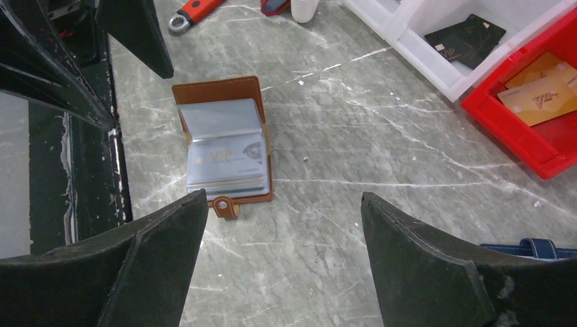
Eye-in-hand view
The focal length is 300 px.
Work out how far the surface at (162, 250) is from the camera's viewpoint. Use centimetres. Answer in JSON. Answer: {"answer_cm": 10.0}
Give an estimate of the distance between the surface at (119, 172) and the surface at (85, 58). Use centimetres. Answer in JSON. Answer: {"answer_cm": 20.0}
What's nearer the camera in this picture, the surface at (565, 226) or the surface at (85, 58)? Answer in JSON. Answer: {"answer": "surface at (565, 226)"}
Of the surface at (192, 235) and the surface at (563, 110), which lies nearer to the camera? Answer in JSON. Answer: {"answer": "surface at (192, 235)"}
Quick one: depth of the surface at (338, 244)? Use centimetres. Answer in JSON. Answer: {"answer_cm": 32.9}
I'd like the distance from the camera to the surface at (119, 172). Use centimetres. Answer in JSON. Answer: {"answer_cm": 37.9}
How far does the surface at (565, 226) sit from the surface at (338, 244)? Use centimetres. Answer in JSON. Answer: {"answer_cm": 24.7}
